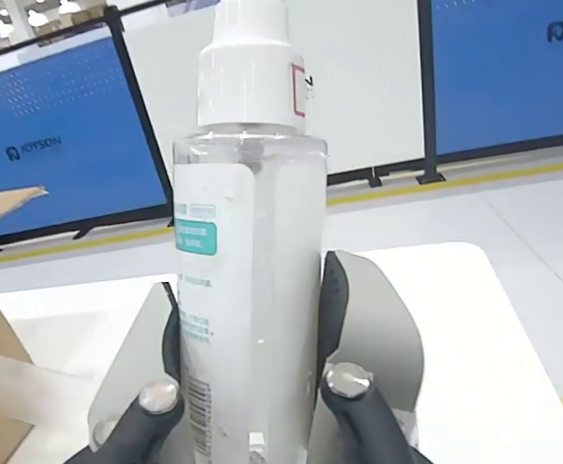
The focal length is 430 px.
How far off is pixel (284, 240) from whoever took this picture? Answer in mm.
98 millimetres
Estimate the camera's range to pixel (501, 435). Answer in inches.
10.0 inches
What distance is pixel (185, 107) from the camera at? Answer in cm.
238.1 centimetres
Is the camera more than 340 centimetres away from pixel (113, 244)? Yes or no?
no
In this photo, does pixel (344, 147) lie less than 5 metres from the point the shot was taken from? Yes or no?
yes
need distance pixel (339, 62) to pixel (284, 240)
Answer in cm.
234.6 centimetres
